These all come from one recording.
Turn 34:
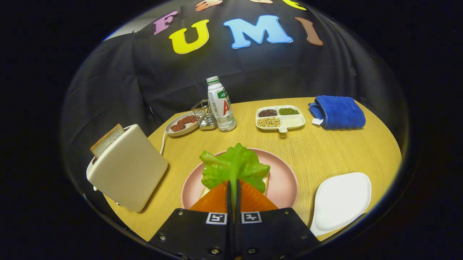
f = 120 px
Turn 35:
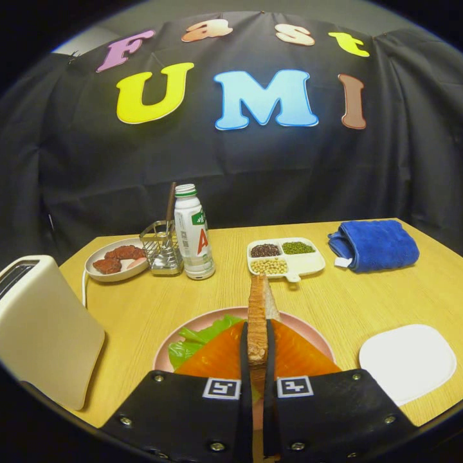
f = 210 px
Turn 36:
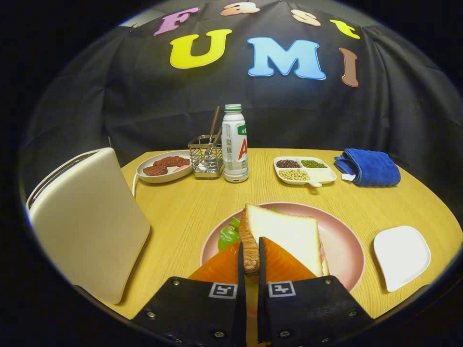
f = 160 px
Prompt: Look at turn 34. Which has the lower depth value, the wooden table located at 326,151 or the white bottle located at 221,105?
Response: Closer: the wooden table

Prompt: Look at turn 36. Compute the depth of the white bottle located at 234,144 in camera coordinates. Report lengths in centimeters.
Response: 33.5 centimetres or so.

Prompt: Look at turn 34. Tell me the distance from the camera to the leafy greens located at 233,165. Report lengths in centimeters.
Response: 16.0 centimetres.

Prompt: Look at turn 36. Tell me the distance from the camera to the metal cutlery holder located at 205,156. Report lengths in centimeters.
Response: Close to 38.5 centimetres.

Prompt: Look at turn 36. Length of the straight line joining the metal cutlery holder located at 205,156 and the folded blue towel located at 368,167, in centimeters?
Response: Around 43.4 centimetres, point to point.

